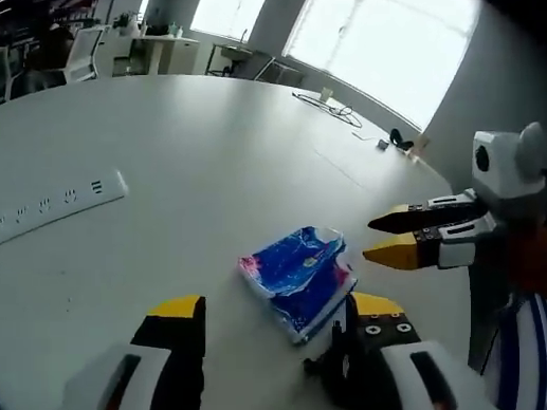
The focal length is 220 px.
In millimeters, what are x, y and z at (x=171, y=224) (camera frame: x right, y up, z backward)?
(-119, -23, -241)

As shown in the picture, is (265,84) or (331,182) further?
(265,84)

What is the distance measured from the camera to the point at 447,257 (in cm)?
12.8

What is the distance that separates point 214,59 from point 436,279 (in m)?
3.12

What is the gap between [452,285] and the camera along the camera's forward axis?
0.35 m

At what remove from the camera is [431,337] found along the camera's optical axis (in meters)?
0.23

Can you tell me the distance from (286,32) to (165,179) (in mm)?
2661

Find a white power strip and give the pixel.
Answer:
(48,210)

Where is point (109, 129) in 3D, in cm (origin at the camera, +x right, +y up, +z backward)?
(-31.5, 14.2, -32.2)

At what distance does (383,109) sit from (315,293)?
6.813 ft

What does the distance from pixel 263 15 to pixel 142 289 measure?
3.17 metres

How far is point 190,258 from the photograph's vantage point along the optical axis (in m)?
0.22

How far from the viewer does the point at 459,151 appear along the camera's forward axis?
4.485 ft

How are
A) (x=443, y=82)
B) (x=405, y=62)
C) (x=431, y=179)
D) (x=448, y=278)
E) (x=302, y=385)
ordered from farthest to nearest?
(x=405, y=62), (x=443, y=82), (x=431, y=179), (x=448, y=278), (x=302, y=385)

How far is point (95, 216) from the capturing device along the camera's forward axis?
0.20 m

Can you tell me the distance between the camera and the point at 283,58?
220.1 cm

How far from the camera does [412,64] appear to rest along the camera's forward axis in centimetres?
143.8

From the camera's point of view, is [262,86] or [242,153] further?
[262,86]

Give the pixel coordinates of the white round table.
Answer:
(196, 149)
